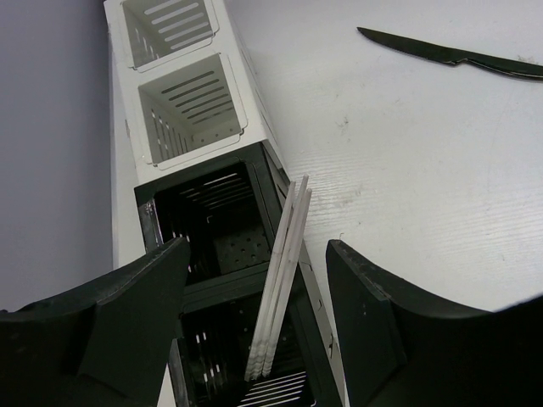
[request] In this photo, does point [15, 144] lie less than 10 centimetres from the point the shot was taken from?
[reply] no
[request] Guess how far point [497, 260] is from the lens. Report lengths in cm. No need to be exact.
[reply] approx. 31 centimetres
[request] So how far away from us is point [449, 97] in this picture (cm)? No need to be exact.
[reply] approx. 35 centimetres
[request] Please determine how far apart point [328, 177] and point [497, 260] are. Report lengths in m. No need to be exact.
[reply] approx. 0.18 metres
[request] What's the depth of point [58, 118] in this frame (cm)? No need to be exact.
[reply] approx. 39 centimetres
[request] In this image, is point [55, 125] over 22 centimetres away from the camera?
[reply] yes
